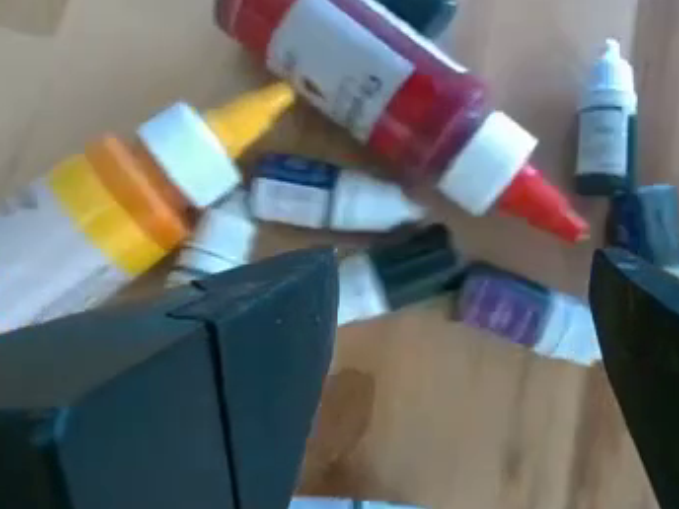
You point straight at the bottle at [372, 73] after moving 2 cm to the left and 2 cm up.
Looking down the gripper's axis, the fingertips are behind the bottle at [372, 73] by 7 cm.
